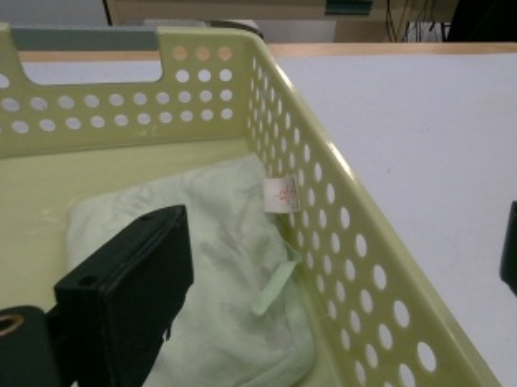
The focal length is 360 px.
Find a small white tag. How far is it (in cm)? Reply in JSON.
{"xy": [282, 202], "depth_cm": 20.0}
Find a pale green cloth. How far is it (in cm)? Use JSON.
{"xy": [236, 351], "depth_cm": 15.4}
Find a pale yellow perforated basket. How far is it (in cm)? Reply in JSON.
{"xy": [60, 144], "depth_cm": 24.9}
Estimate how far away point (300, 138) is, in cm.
18.5
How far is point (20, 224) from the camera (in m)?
0.204
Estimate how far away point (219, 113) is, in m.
0.276
